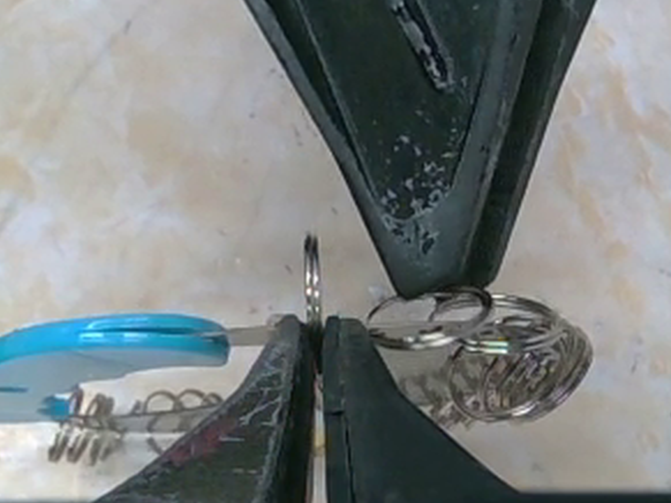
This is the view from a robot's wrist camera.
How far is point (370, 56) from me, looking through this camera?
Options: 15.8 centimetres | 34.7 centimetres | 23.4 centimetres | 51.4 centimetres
15.8 centimetres
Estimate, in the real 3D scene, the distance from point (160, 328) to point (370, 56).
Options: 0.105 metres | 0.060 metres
0.060 metres
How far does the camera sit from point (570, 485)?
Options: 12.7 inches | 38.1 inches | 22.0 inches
12.7 inches
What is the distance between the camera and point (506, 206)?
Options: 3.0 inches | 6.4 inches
6.4 inches
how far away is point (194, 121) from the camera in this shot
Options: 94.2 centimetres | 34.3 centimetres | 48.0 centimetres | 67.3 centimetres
34.3 centimetres
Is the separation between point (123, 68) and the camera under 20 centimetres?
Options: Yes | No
No
